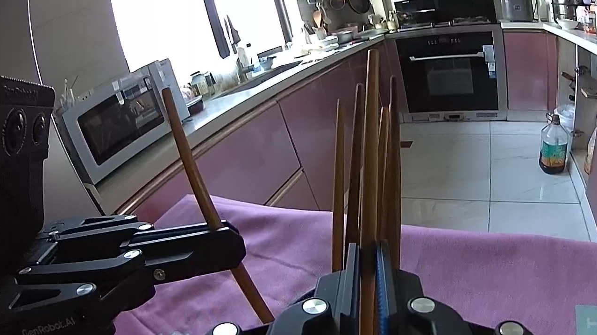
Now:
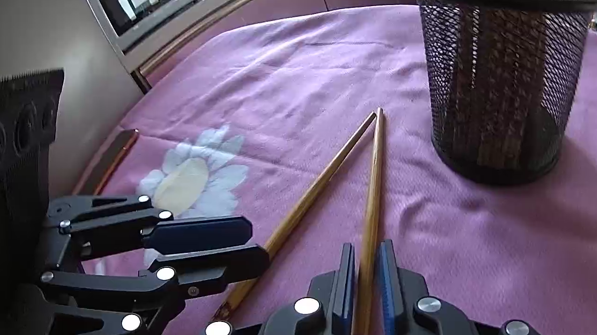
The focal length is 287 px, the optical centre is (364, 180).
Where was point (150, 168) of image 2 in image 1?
out of view
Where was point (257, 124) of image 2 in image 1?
out of view
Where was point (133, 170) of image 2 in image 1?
out of view
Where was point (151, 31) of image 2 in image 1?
[127, 162]
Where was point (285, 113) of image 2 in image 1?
out of view
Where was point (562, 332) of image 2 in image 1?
out of view
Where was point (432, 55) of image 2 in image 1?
out of view
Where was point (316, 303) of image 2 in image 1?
on the gripper
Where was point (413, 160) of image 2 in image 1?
out of view
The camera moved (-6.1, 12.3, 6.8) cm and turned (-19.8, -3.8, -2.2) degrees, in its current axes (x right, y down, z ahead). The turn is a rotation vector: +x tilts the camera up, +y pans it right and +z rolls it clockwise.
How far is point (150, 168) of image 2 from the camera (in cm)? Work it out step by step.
Same point in image 1: out of view, so can't triangulate
Estimated depth ~ 23.1 cm
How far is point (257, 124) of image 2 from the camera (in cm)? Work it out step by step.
Same point in image 1: out of view, so can't triangulate
Estimated depth ~ 22.0 cm
